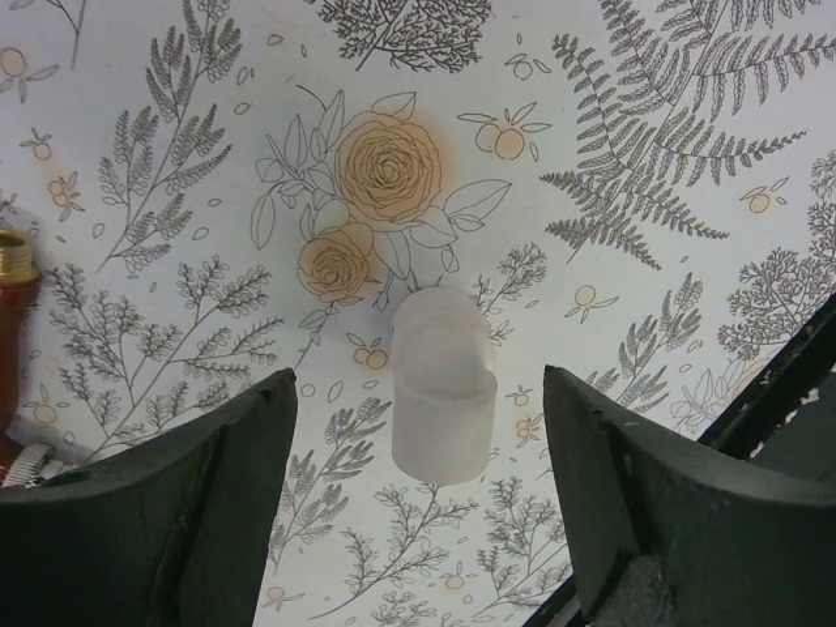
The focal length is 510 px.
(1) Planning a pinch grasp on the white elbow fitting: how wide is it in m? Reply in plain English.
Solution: The white elbow fitting has a width of 0.033m.
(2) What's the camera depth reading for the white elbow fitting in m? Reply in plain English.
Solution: The range from the camera to the white elbow fitting is 0.154m.
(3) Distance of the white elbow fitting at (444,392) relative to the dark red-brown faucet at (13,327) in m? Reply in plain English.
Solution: The dark red-brown faucet and the white elbow fitting sit about 0.159m from each other.
